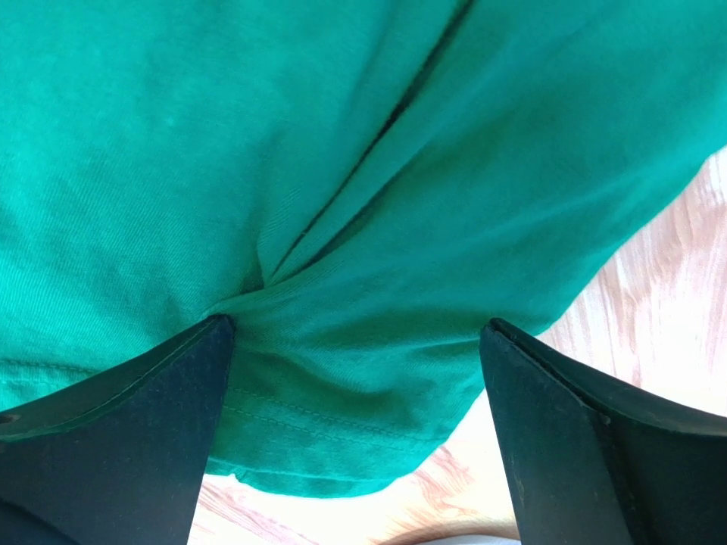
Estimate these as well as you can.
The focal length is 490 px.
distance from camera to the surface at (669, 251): 171 mm
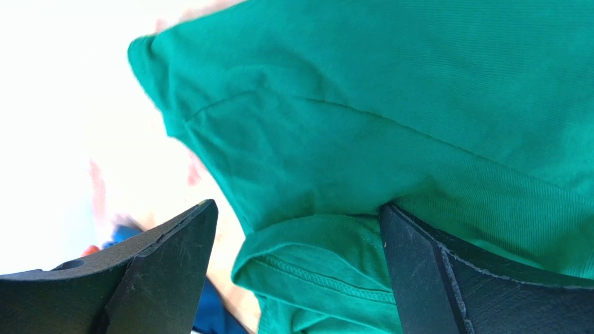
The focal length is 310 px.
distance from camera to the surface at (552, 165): 103 mm
